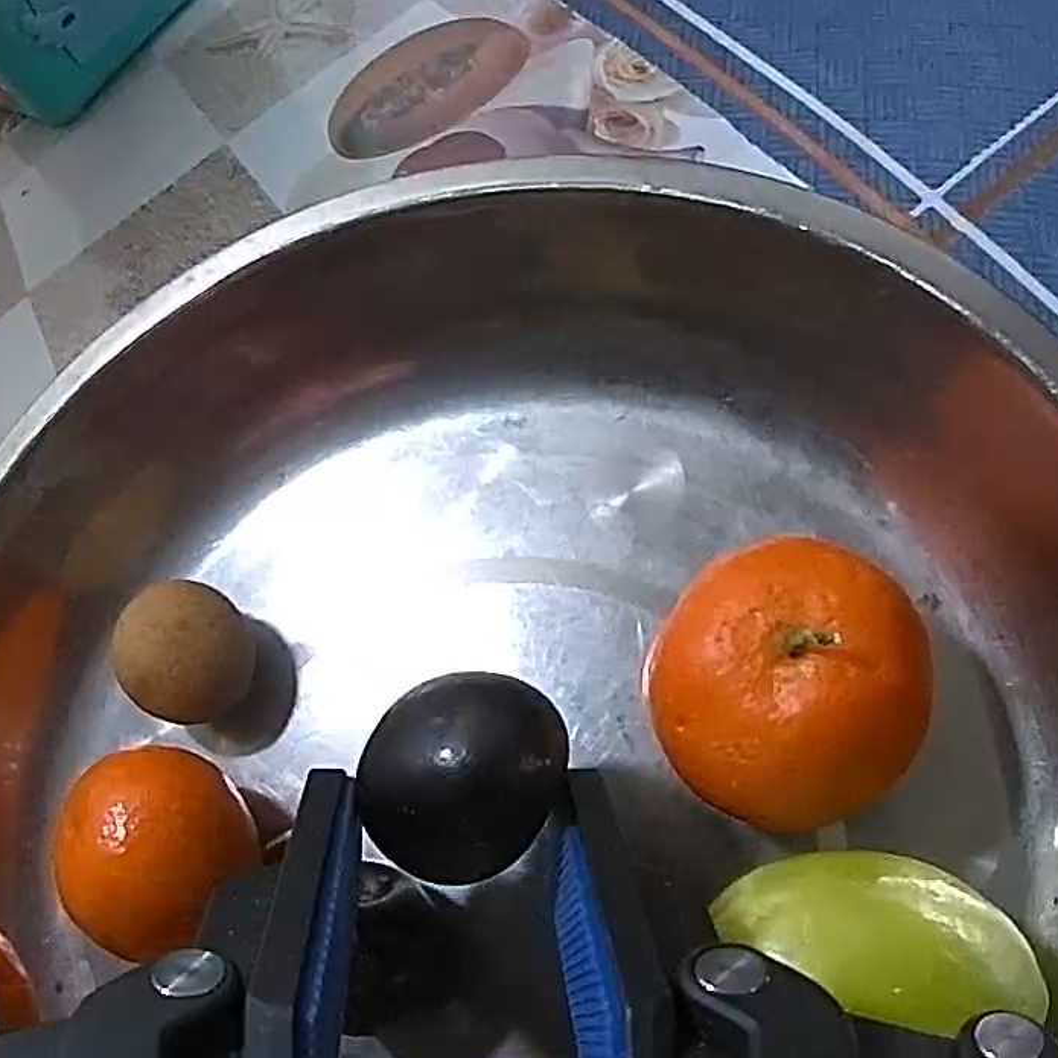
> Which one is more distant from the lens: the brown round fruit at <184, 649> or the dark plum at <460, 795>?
the brown round fruit
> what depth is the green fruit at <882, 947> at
about 9.4 centimetres
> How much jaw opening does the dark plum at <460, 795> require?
about 2.9 centimetres
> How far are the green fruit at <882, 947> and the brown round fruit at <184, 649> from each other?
about 11.6 centimetres
